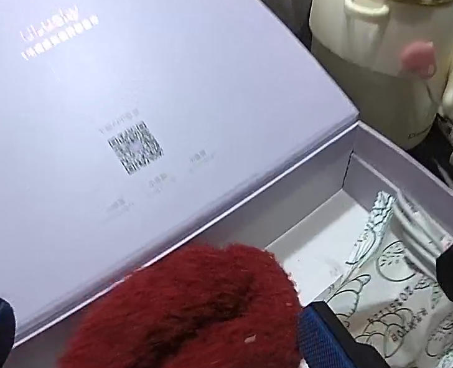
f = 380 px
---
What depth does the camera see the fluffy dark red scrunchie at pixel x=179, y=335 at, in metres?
0.115
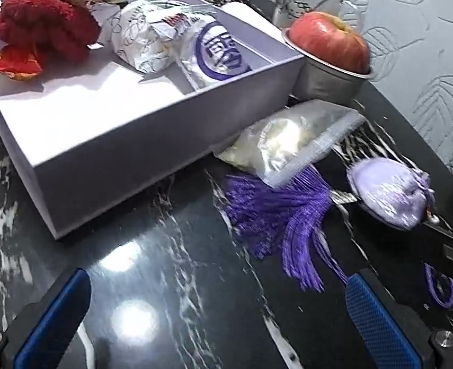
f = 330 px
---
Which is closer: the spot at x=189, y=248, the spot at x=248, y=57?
spot at x=189, y=248
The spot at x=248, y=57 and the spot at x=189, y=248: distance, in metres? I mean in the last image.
0.193
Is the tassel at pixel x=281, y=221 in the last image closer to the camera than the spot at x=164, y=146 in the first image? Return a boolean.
false
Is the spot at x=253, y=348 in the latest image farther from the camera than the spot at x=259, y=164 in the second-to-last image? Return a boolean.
false
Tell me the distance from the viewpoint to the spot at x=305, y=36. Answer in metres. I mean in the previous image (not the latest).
0.318
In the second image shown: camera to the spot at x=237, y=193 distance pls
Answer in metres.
0.217
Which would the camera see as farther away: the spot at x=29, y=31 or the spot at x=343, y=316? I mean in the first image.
spot at x=29, y=31
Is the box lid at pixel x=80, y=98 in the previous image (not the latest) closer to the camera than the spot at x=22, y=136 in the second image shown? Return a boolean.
true
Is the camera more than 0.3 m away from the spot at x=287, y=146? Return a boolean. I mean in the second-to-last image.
false
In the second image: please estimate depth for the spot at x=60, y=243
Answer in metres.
0.167
